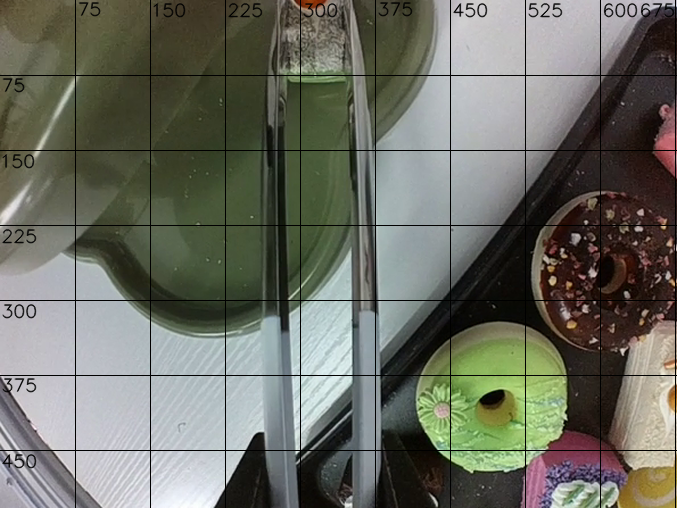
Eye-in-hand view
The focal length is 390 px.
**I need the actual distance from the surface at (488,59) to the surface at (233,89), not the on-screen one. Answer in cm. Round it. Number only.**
13

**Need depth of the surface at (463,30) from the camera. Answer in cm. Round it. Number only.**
16

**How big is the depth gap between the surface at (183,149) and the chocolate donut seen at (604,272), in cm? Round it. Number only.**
5

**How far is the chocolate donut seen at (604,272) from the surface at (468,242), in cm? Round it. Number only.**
6

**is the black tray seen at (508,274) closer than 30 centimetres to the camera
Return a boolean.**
True

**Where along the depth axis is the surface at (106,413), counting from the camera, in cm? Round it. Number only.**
23

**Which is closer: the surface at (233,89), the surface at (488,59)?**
surface at (488,59)

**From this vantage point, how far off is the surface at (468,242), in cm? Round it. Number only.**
17

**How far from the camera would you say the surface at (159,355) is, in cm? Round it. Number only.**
21

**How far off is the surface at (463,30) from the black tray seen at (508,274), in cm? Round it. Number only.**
12

